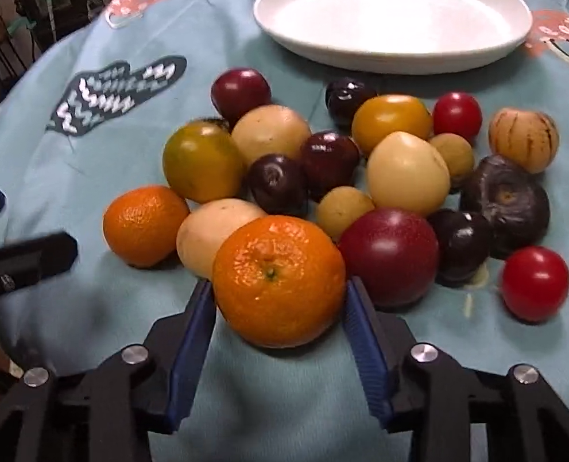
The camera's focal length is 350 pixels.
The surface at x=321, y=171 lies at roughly 16.5 centimetres from the camera.
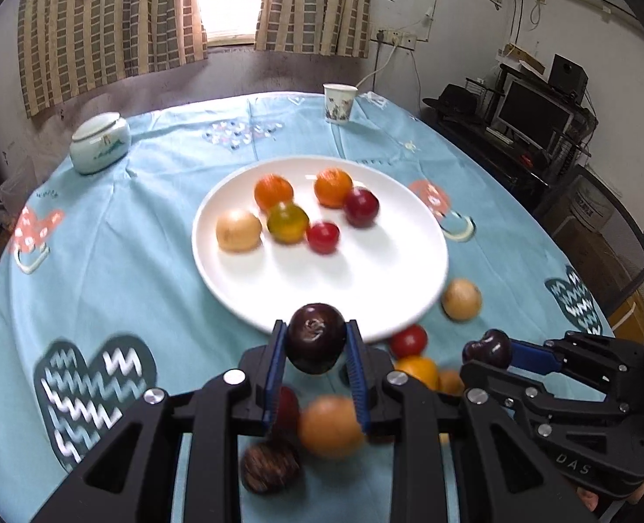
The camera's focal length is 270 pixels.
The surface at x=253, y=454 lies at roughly 13.3 centimetres from the camera.
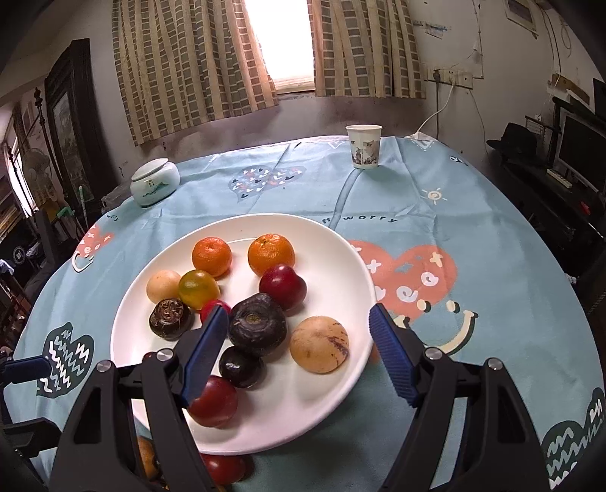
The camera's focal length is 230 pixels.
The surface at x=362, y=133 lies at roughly 38.4 centimetres from the camera.
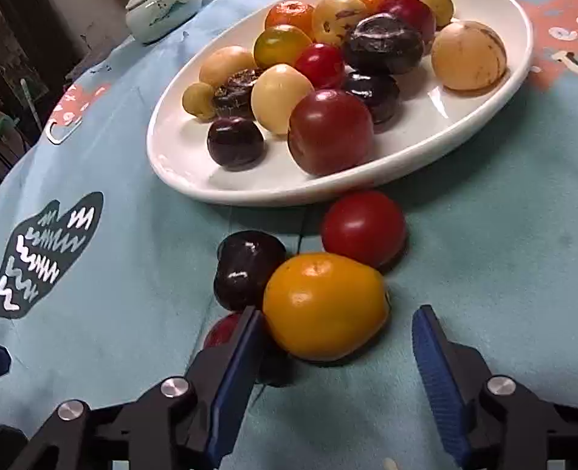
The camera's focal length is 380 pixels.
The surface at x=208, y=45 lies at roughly 28.7 centimetres from the camera.
